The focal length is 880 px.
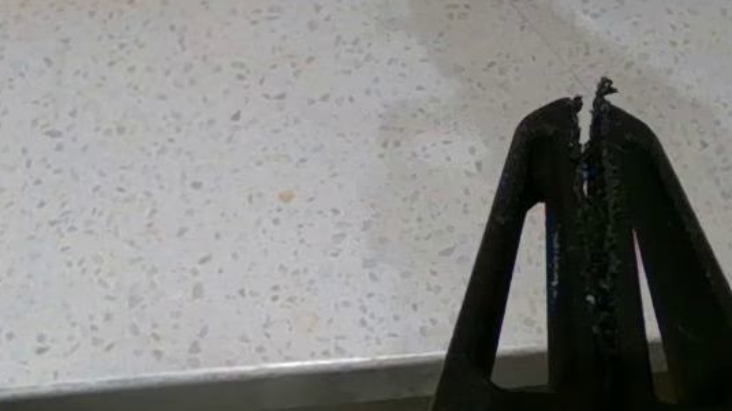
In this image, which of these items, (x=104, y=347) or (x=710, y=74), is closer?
(x=104, y=347)

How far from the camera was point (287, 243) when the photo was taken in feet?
1.009

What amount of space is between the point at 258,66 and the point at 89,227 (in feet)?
0.276

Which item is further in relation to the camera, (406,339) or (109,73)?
(109,73)

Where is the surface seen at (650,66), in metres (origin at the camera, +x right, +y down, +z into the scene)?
(0.110, -0.054, 0.330)

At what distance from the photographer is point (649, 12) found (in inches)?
13.49

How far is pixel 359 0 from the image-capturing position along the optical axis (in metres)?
0.356

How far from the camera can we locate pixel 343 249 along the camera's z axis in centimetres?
30.5

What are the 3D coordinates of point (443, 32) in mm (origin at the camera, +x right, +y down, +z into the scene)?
(31, -68, 345)

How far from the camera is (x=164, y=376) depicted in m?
0.289

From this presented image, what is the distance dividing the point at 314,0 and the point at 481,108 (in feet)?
0.273

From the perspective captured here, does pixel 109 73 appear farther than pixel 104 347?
Yes

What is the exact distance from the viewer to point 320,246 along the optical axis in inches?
12.04

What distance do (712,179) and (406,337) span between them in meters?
0.125

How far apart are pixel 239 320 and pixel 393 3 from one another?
0.461ft

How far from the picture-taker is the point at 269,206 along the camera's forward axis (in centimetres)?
31.4

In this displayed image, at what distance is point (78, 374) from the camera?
29.2cm

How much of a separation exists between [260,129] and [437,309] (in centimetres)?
9.5

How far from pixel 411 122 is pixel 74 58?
131 millimetres

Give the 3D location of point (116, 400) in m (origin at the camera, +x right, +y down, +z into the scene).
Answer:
(-0.077, 0.061, 0.295)

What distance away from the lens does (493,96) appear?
1.080 feet
